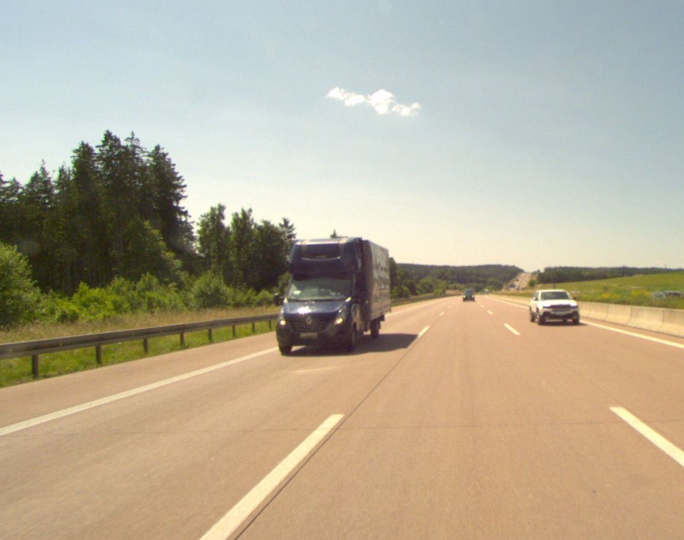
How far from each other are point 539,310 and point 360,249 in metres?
12.7

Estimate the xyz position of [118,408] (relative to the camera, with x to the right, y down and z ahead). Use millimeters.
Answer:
(-3273, 2159, 9105)

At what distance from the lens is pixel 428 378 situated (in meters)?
10.1

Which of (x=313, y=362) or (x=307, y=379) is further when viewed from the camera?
(x=313, y=362)

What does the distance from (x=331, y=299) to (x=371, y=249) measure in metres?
2.27

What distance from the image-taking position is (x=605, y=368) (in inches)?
394

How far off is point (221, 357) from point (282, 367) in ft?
10.9

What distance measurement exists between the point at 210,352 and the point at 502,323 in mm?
13803

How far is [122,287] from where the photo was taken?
66.8 meters

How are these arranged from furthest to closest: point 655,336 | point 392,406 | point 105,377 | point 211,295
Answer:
point 211,295, point 655,336, point 105,377, point 392,406

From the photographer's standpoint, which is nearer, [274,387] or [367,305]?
[274,387]

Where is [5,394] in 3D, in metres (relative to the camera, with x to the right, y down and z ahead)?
(-5.94, 2.34, 11.37)

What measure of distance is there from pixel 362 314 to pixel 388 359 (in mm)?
2915

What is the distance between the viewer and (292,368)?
41.2 ft

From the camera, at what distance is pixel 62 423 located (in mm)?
8346

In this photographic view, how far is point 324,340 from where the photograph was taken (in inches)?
557

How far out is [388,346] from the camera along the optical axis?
16636 mm

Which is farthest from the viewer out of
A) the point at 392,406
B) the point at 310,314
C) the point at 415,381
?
the point at 310,314

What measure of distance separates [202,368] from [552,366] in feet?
26.7

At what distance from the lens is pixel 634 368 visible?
9736mm

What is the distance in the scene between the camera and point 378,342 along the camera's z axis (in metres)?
17.9

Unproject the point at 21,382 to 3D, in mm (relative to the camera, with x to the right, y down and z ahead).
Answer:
(-6429, 2405, 12879)

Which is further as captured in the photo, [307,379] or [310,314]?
[310,314]
